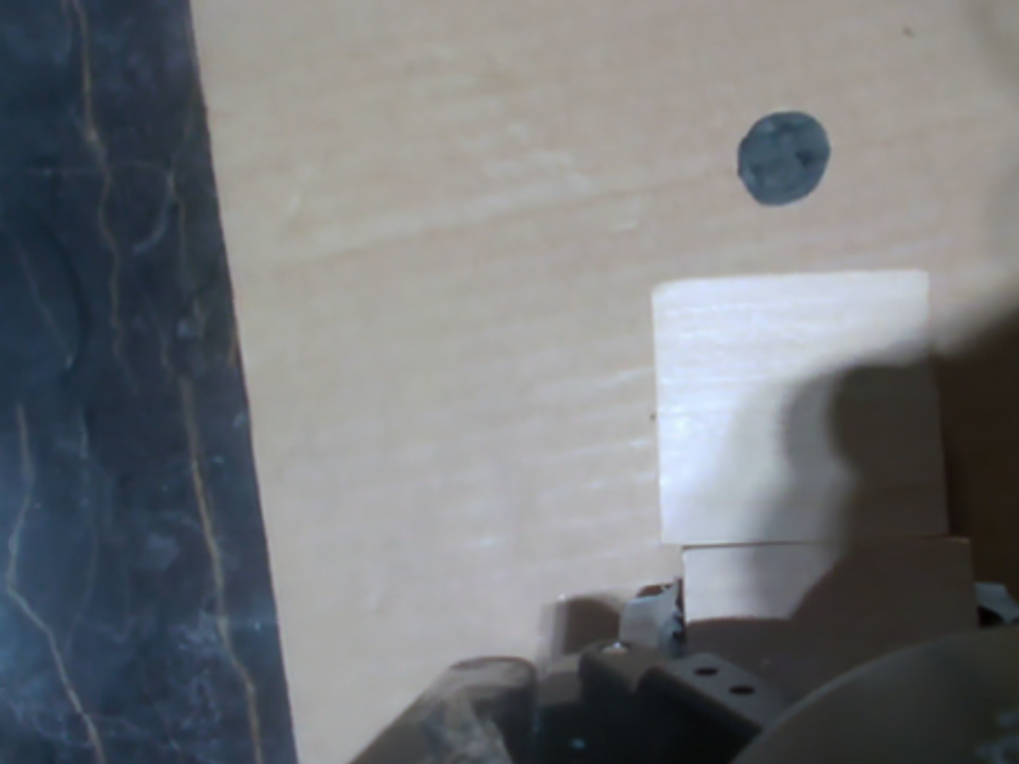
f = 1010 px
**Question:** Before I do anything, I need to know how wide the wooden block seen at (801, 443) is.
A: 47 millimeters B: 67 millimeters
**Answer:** A

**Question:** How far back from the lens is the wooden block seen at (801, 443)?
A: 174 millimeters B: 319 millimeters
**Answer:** A

